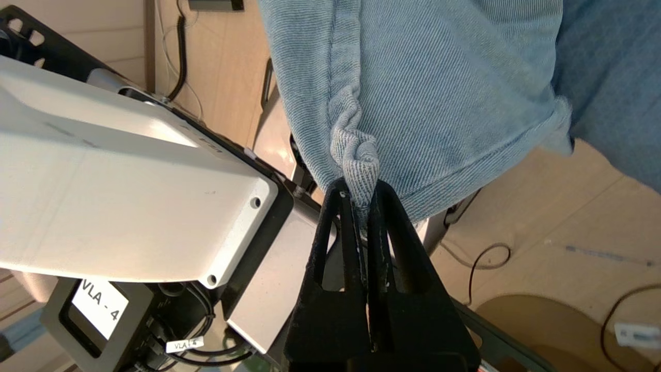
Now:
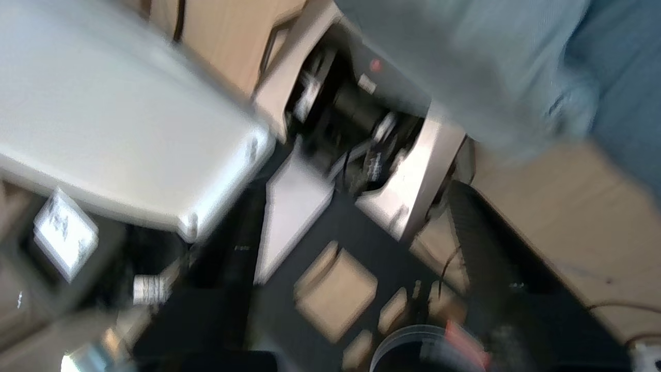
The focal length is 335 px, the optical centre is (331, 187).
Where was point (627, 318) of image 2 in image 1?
out of view
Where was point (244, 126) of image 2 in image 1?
[246, 184]
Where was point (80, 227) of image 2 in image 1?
[112, 298]
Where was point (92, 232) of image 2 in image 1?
[124, 304]
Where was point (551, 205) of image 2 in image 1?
[572, 191]
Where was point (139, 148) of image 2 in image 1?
[152, 229]
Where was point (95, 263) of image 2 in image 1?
[130, 330]
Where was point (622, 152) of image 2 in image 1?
[620, 153]
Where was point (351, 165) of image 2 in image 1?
hidden
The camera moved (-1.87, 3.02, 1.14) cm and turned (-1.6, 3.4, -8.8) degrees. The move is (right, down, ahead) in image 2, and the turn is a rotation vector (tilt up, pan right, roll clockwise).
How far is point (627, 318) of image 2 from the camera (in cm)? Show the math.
Same point in image 1: out of view, so can't triangulate
Depth by eye: about 86.0 cm
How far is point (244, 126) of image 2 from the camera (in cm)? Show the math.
Same point in image 1: (246, 184)
Lens distortion: small
Corrected for the turn = (246, 184) rotated by (1.6, -3.4, 8.8) degrees = (227, 160)
Parallax in y = 160 - 126 = 34 px
Pixels from centre = 160 - 187 = -27 px
Depth = (focal length * move down - pixels from centre * move ahead) / parallax = (335 * 3.02 - (-27) * 1.14) / 34 = (1011.7 - (-30.78)) / 34 = 1042.48 / 34 = 30.7 cm
